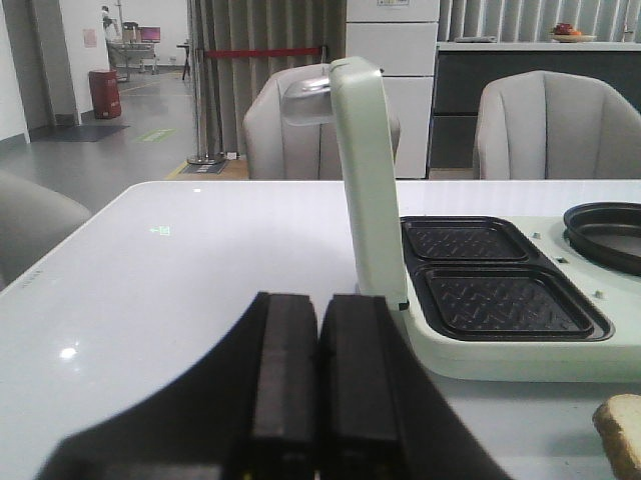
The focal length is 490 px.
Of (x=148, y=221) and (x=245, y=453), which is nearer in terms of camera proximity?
(x=245, y=453)

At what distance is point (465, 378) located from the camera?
362mm

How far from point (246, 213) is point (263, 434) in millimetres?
701

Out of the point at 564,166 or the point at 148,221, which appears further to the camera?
the point at 564,166

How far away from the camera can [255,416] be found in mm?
75

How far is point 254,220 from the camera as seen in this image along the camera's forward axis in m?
0.737

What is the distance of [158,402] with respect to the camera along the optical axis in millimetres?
72

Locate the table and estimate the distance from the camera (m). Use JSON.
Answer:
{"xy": [180, 270], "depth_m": 0.584}

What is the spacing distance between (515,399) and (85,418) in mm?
321

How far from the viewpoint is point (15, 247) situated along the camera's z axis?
666 millimetres

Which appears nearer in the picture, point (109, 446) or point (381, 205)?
point (109, 446)

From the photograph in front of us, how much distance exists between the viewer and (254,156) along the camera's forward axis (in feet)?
5.129

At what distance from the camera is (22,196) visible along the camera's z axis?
2.250ft

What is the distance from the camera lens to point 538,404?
37.3 centimetres

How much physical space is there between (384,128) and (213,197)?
58.6 centimetres

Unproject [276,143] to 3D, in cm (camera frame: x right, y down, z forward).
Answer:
(-14.4, -24.2, 159.6)

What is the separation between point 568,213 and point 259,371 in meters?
0.530

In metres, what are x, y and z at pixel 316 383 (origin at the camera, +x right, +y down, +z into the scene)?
(-0.001, 0.029, 0.085)
